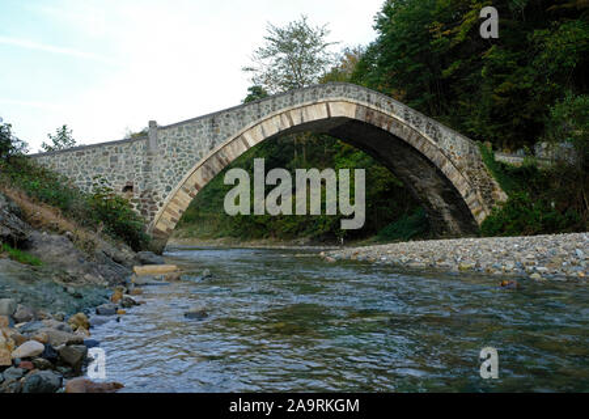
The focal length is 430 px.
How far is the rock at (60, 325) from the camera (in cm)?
322.9
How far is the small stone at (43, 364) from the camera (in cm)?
251.8
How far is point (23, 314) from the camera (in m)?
3.389
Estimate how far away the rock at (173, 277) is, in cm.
735.5
